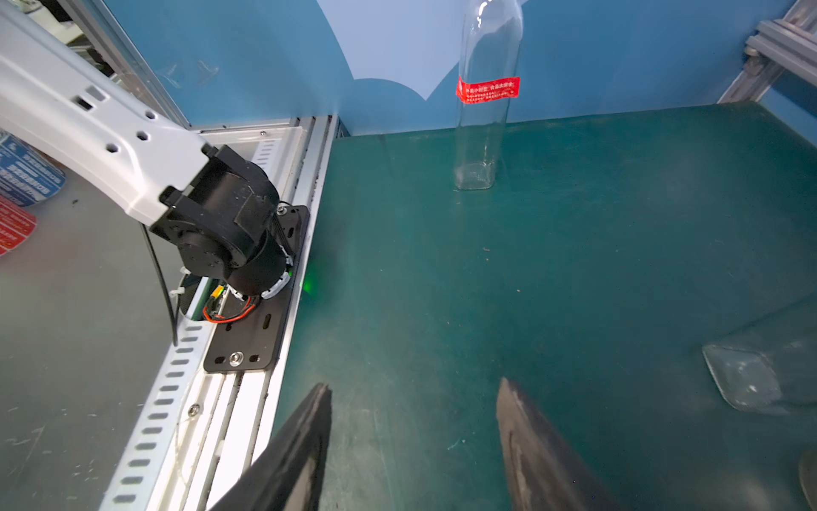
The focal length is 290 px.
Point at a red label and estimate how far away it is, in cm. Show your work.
Pixel: (487, 90)
Endpoints: (456, 90), (518, 90)
Size in the image = 518 - 456 = 62 px
True size ~ 6.5 cm
Depth = focal length * true size / size in the image = 290 * 6.5 / 62 = 30.4 cm
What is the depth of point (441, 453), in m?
0.243
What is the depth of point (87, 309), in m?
0.343
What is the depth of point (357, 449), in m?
0.249
